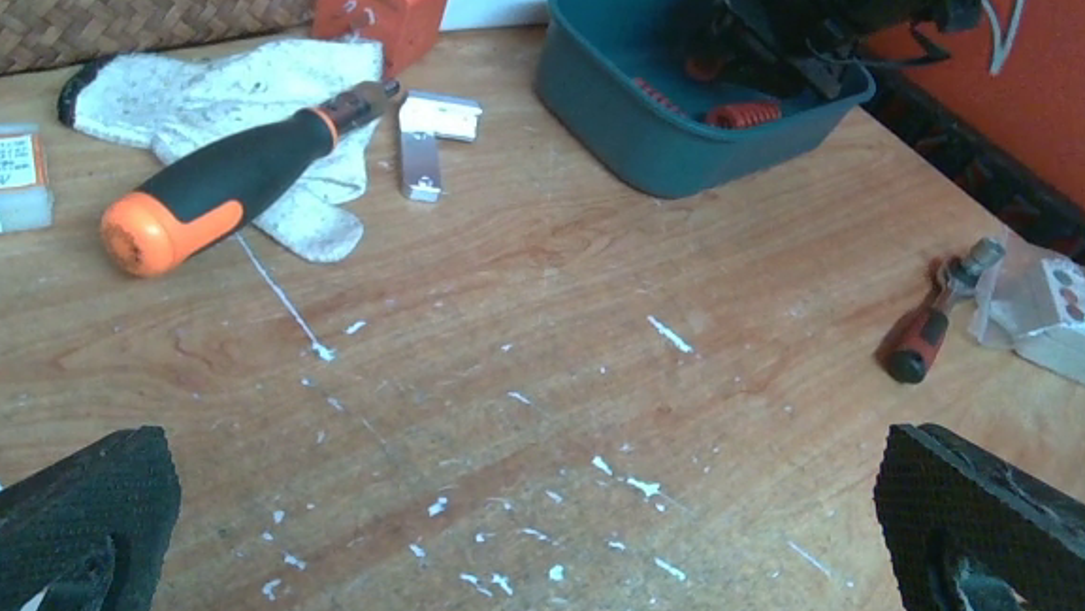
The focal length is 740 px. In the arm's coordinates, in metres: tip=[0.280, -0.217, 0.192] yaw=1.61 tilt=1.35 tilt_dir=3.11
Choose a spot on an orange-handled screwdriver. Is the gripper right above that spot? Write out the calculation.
Orange-handled screwdriver: at (215, 189)
Spot straight below the gripper: below the picture
Error right in the picture ≈ -0.091 m
Error up in the picture ≈ 0.181 m
Picture right, in the arm's axes = (cos(yaw), sin(yaw)) = (cos(1.61), sin(1.61)) = (-0.039, 0.999)
Picture up, in the arm's axes = (-sin(yaw), cos(yaw)) = (-0.999, -0.039)
Move = error right · picture right + error up · picture up = -0.091 · (-0.039, 0.999) + 0.181 · (-0.999, -0.039) = (-0.177, -0.098) m
Target = tip + move = (0.280, -0.217) + (-0.177, -0.098) = (0.103, -0.315) m
Distance to move = √((-0.177)² + (-0.098)²) = 0.202 m
Lined up (within 0.02 m)? 0.202 ≥ 0.02, so no
